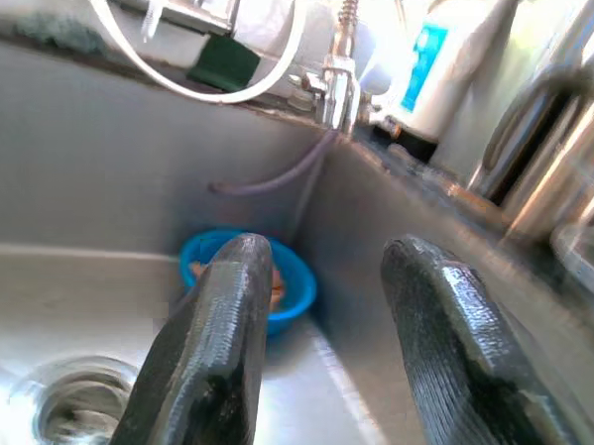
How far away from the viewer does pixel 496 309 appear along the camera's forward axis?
6.6 centimetres

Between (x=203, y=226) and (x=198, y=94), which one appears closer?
(x=198, y=94)

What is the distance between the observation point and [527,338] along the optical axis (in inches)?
2.41

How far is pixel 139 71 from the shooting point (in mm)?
389

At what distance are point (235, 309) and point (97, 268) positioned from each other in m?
0.456

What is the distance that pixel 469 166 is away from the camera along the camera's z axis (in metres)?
0.408

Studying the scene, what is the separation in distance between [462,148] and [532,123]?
77 mm

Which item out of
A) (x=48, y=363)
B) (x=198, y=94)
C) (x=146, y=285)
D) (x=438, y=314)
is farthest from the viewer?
(x=146, y=285)

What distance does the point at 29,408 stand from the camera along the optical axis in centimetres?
31.8

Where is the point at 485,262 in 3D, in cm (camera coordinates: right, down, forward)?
(14.9, 3.1, 31.5)

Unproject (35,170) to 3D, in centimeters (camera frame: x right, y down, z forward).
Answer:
(-26.0, -5.1, 39.6)

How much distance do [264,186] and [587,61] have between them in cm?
34.9

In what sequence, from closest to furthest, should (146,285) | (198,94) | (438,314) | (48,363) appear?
(438,314)
(48,363)
(198,94)
(146,285)

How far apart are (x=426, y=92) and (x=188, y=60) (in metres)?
0.274

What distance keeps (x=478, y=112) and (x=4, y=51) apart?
1.460ft

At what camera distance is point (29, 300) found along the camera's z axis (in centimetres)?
39.9

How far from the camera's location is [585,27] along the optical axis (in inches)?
13.41

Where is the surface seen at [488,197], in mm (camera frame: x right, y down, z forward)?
(188, -25, 391)

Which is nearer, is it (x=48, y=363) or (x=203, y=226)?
(x=48, y=363)

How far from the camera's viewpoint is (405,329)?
0.087m

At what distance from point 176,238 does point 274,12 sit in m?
0.293

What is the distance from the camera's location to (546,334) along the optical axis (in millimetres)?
268
